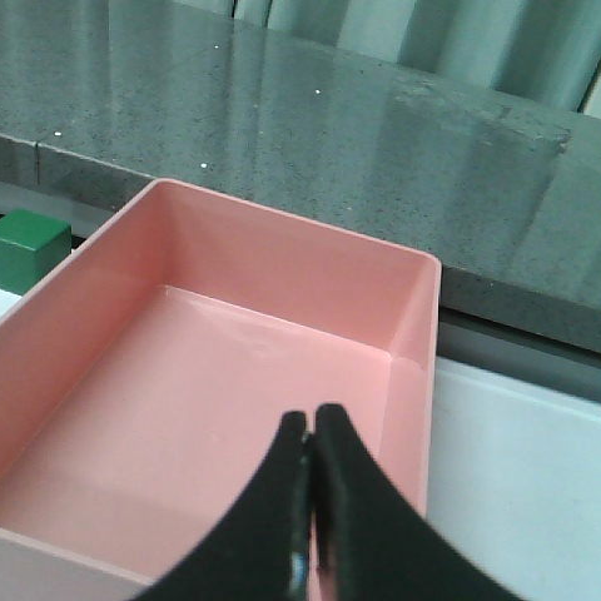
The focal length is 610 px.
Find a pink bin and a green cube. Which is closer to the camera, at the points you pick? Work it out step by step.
Pink bin: at (94, 432), depth ≈ 40.4 cm
Green cube: at (25, 243), depth ≈ 47.9 cm
Comparison: 40.4 < 47.9
Answer: pink bin
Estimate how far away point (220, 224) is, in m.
0.506
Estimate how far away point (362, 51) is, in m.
1.041
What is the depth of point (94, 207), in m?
0.543
